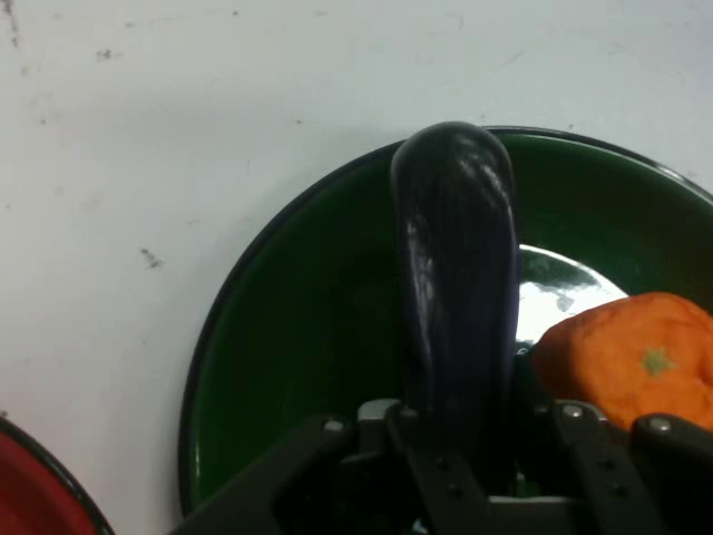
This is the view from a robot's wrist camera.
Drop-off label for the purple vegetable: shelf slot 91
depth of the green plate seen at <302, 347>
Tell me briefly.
It's about 24.2 cm away.
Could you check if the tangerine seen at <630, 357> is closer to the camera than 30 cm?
Yes
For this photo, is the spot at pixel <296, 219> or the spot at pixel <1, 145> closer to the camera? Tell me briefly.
The spot at pixel <296, 219> is in front.
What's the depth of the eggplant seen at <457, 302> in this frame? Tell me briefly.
Roughly 15.9 cm from the viewpoint.
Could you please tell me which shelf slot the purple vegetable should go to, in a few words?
Shelf slot 91
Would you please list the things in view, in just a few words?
Eggplant, tangerine, green dish, red dish, gripper
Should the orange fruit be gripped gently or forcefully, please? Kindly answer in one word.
Gently
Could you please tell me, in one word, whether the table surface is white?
Yes
